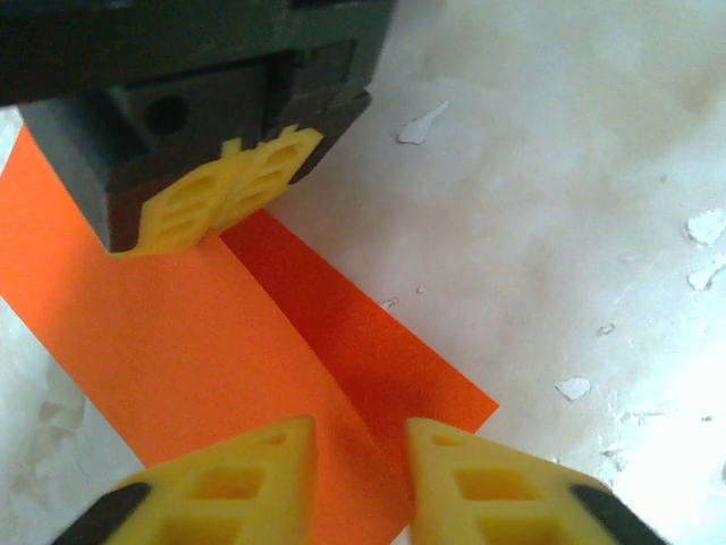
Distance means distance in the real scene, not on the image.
the point at (600,479)–the point at (503,463) distance = 6 cm
closest to lens, the point at (600,479) or the point at (190,254) = the point at (600,479)
d(the point at (553,450), the point at (190,254)) = 11 cm
the point at (146,237) / the point at (643,240) distance = 11 cm
the point at (503,463) distance from lens = 7 cm
